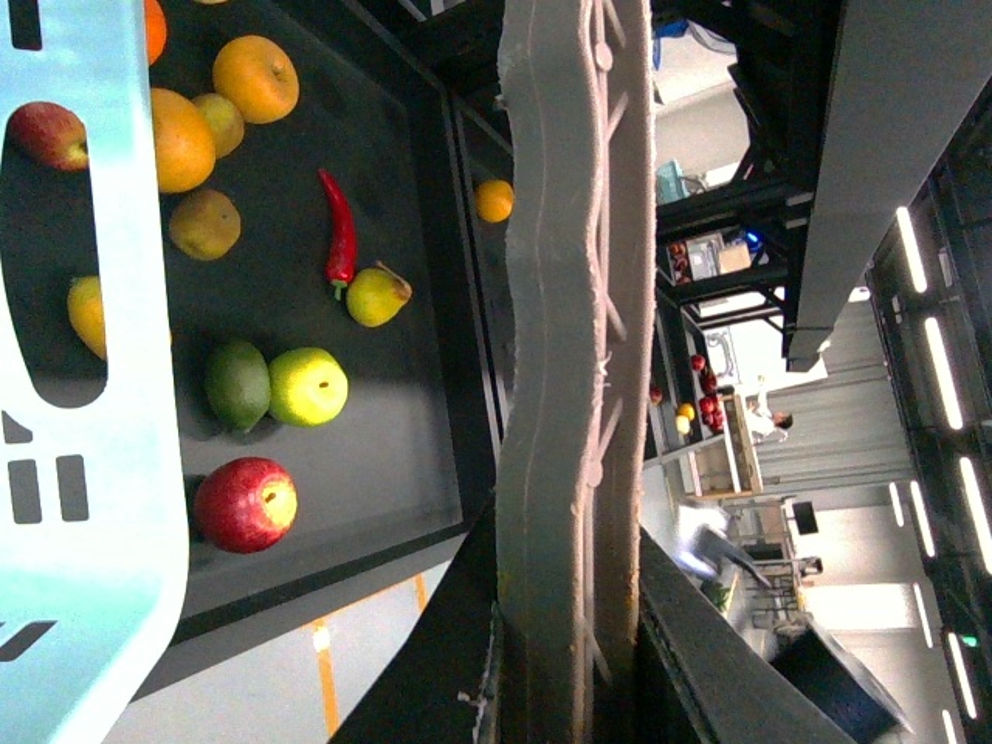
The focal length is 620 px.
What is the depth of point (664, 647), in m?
0.068
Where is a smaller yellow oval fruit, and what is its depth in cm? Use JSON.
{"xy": [84, 303], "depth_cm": 43.1}
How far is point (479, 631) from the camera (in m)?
0.066
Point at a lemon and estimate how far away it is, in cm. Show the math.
Pixel: (307, 378)
Edges: (307, 347), (310, 425)
Apparent span = sqrt((310 - 307)**2 + (425 - 347)**2) = 78 px
True span ~ 7.6 cm
Distance from the camera = focal length * true span / apparent span = 620 * 7.6 / 78 = 60.4 cm
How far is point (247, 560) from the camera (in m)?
0.552
